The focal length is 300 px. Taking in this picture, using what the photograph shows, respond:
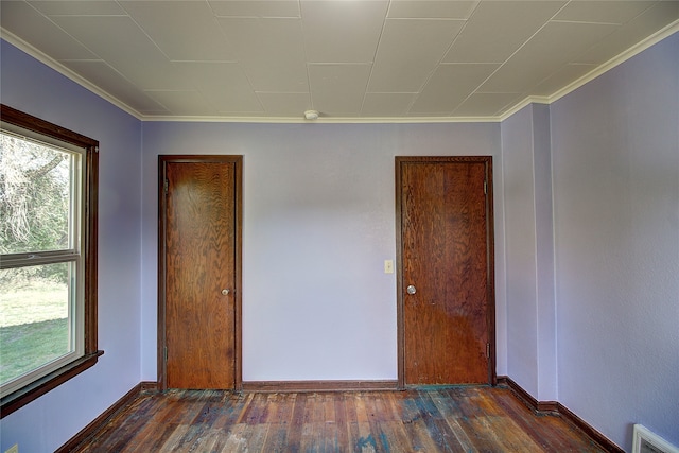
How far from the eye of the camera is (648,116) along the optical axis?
1631mm

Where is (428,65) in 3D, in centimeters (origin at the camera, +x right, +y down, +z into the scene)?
(54, -99, 183)

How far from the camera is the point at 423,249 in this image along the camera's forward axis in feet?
8.73

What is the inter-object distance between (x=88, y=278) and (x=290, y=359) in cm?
162

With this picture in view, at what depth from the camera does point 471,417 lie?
7.36 ft

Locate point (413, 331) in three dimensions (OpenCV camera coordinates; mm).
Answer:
(655, 934, 2652)

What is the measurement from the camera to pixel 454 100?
7.67 ft

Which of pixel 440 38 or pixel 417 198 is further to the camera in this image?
pixel 417 198

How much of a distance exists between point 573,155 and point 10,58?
11.3 feet

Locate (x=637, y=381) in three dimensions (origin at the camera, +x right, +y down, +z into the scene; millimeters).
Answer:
(1706, 888, 1711)

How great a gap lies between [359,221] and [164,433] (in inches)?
83.2

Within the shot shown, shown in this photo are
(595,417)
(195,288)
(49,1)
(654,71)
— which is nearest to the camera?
(49,1)

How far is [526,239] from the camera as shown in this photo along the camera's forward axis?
240 centimetres

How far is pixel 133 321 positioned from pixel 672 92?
12.6 ft

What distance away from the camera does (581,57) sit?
5.78ft

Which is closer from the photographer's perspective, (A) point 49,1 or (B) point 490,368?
(A) point 49,1

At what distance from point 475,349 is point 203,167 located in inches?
115

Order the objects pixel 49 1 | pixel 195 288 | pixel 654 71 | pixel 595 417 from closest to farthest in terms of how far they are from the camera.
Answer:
1. pixel 49 1
2. pixel 654 71
3. pixel 595 417
4. pixel 195 288

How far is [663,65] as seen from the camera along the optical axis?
156 cm

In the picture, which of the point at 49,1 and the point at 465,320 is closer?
the point at 49,1

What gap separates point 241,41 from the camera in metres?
1.58

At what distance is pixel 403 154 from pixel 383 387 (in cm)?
207

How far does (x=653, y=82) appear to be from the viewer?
1.61 meters
